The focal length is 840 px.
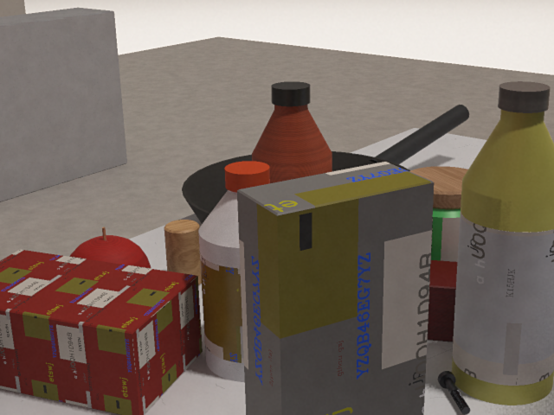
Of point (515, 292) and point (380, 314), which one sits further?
point (515, 292)

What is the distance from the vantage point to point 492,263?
51.9 centimetres

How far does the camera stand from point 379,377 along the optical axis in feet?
1.422

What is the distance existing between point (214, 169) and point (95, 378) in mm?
399

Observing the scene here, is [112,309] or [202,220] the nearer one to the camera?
[112,309]

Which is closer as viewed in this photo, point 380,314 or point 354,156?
point 380,314

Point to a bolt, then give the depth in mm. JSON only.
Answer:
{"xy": [449, 383], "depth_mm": 558}

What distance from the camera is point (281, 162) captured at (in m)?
0.635

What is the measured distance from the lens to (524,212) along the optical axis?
0.501 metres

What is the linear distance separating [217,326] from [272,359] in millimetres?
174

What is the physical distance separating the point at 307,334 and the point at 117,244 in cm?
29.7

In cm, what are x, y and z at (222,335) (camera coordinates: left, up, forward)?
(3.7, -8.7, 57.5)

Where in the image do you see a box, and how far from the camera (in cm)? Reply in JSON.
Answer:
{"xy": [74, 329], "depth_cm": 53.8}

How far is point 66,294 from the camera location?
575 mm

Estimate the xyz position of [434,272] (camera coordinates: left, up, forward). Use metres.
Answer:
(-0.120, -0.049, 0.636)

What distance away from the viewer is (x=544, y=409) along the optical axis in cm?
54.2

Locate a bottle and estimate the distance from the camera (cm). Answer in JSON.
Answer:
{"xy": [512, 255], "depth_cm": 51.2}

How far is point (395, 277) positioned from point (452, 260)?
0.265m

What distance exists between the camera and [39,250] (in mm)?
2694

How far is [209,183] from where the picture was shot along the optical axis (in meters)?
0.897
